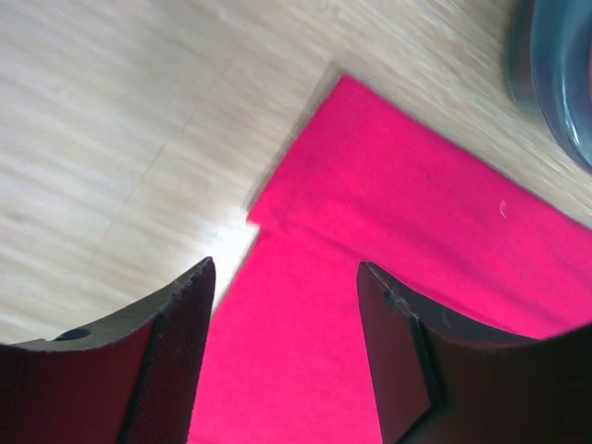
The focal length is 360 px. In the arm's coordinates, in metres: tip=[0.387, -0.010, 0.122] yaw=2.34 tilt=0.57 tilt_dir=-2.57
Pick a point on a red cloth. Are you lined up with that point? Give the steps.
Red cloth: at (371, 187)
Going straight down, the gripper lands at: (269, 202)
Error right in the picture ≈ 0.069 m
Error up in the picture ≈ 0.010 m
Picture right, in the arm's axes = (cos(yaw), sin(yaw)) = (cos(2.34), sin(2.34)) = (-0.696, 0.718)
Picture up, in the arm's axes = (-sin(yaw), cos(yaw)) = (-0.718, -0.696)
Move = error right · picture right + error up · picture up = 0.069 · (-0.696, 0.718) + 0.010 · (-0.718, -0.696) = (-0.055, 0.043) m
New position = tip + move = (0.387, -0.010) + (-0.055, 0.043) = (0.332, 0.033) m
Distance to move = √((-0.055)² + 0.043²) = 0.070 m
Lined up (within 0.02 m)? 0.070 ≥ 0.02, so no
